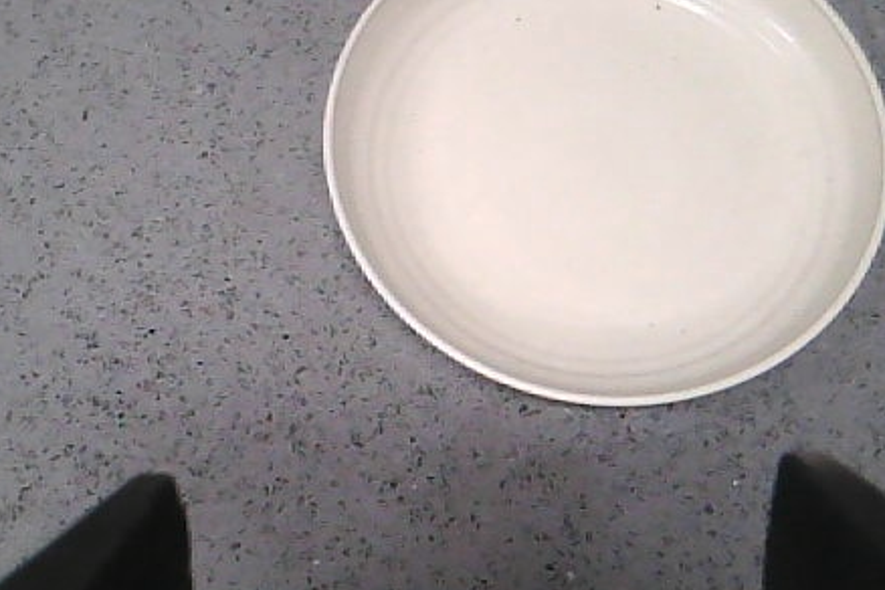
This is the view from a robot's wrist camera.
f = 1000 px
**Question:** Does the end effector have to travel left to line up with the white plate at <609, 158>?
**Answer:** no

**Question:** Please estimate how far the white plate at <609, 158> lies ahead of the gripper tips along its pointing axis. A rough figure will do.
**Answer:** ~0.25 meters

